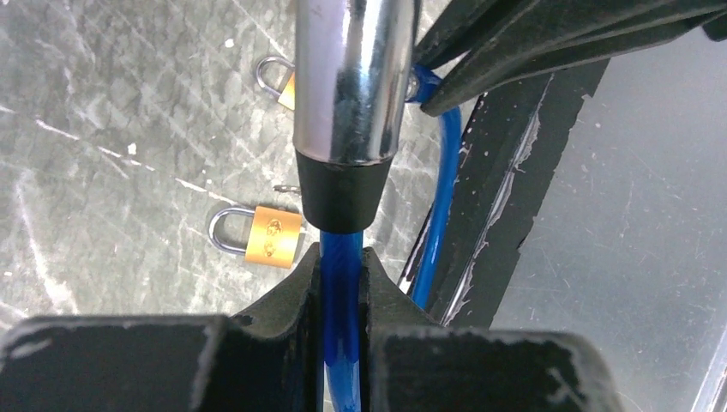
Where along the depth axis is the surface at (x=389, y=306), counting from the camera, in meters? around 0.086m
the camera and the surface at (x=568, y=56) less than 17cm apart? yes
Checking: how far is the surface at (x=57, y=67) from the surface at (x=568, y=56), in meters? around 0.327m
